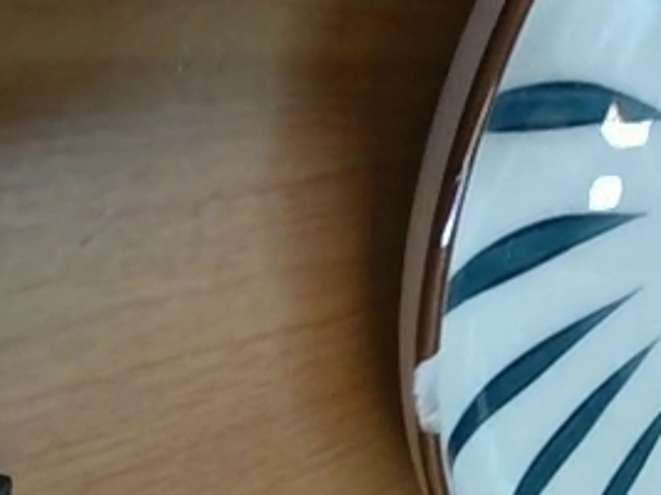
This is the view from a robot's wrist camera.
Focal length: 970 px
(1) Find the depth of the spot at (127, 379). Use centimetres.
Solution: roughly 11.5 centimetres
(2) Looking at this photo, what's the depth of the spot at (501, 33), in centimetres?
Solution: roughly 10.4 centimetres
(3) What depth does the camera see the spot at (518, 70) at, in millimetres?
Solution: roughly 125 millimetres
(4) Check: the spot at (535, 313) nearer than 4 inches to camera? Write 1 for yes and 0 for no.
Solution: 0
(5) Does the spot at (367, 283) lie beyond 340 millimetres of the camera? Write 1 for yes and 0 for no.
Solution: 0
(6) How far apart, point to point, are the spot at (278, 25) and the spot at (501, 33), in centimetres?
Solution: roughly 2.5 centimetres
